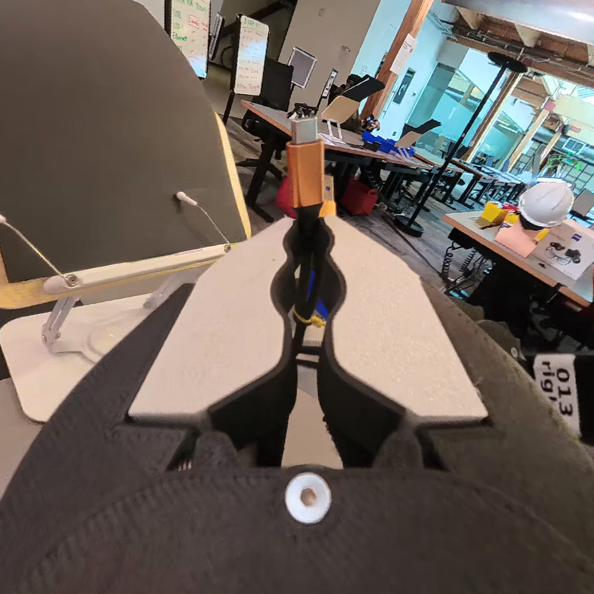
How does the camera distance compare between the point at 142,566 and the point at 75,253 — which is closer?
the point at 142,566

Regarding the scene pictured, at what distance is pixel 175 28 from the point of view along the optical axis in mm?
1210

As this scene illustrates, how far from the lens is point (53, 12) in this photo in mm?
384

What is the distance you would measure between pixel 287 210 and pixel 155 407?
121.97 inches

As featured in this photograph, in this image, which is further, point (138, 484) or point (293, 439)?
point (293, 439)

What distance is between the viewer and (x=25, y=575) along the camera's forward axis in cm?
4.9

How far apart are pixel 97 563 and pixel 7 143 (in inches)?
15.45

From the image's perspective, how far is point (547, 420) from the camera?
6.4 cm

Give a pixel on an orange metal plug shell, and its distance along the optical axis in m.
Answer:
[304, 179], 0.108 m

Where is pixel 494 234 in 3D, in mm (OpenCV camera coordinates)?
(1119, -362, 1927)

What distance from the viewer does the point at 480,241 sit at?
1744 mm

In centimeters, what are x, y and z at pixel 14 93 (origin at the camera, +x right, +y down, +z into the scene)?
(-26.3, -19.3, 32.3)

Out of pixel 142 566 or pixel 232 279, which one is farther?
pixel 232 279

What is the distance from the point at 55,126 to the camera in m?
0.35

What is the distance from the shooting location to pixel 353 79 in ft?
11.18

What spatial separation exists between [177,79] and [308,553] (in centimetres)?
57.9

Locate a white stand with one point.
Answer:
(41, 368)

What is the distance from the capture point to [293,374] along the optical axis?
0.269 feet

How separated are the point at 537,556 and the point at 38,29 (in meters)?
0.54
